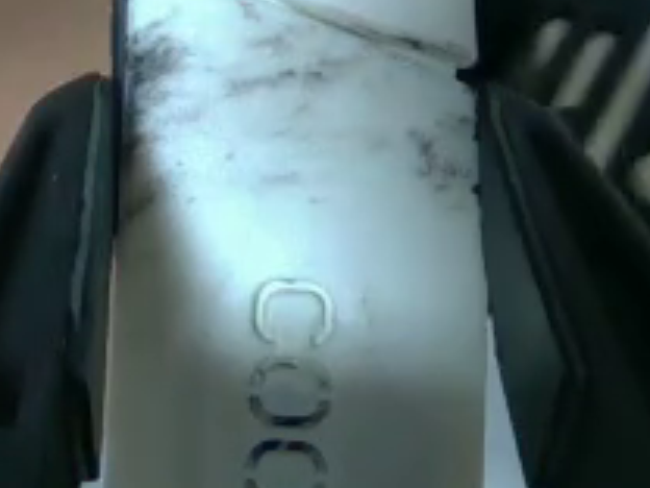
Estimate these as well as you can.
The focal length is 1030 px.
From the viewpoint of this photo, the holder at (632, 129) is 0.320 metres away.
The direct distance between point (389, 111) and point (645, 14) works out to 0.234 metres.
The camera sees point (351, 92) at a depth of 0.131 metres.
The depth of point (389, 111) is 0.132 metres.
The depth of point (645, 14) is 0.337 metres.
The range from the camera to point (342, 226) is 0.126 metres.
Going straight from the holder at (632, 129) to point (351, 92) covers 0.210 metres.
